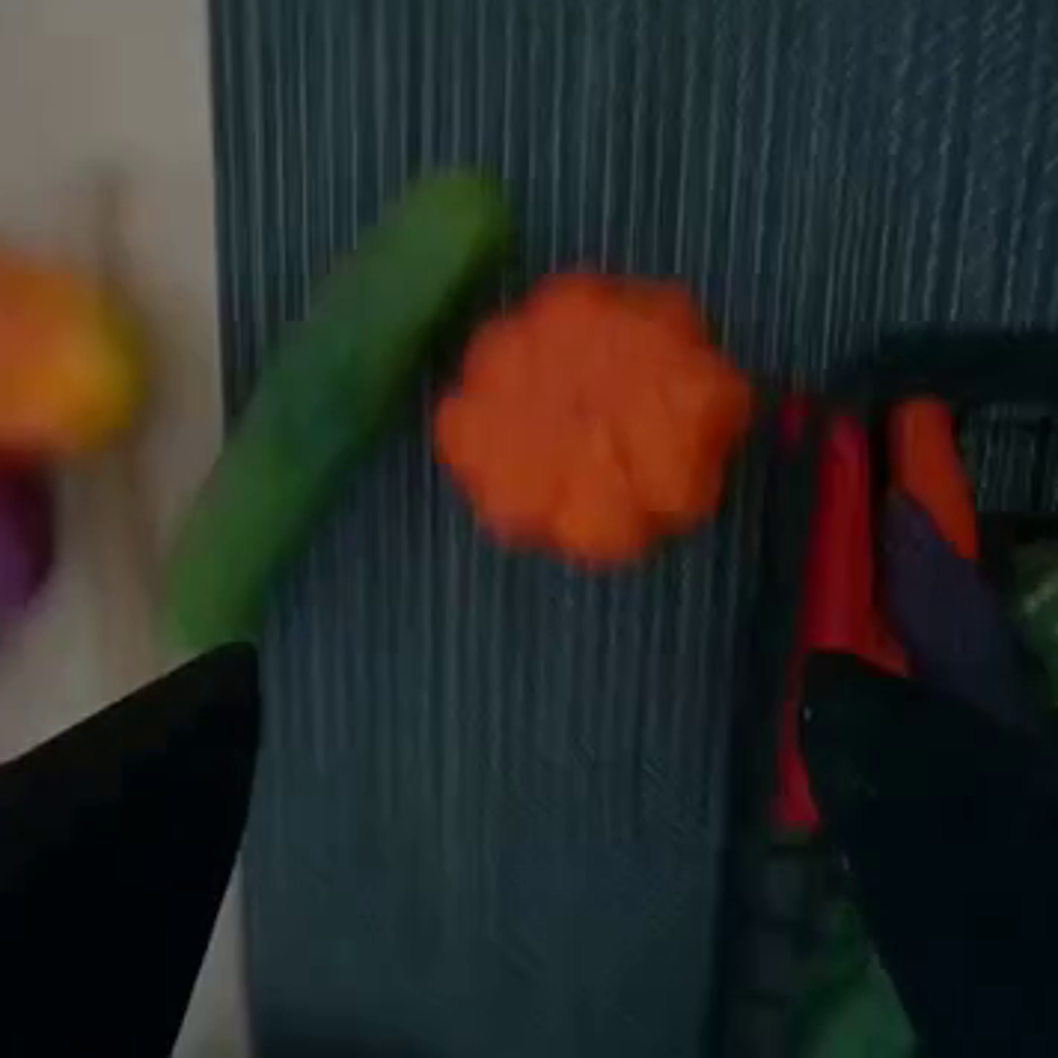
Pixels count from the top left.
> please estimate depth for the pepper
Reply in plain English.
The camera depth at the pepper is 233 mm.
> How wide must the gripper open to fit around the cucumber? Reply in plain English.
A gripper closing on the cucumber needs an opening of about 39 mm.
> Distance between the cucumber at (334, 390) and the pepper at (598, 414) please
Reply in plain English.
The real-world distance between the cucumber and the pepper is approximately 72 mm.
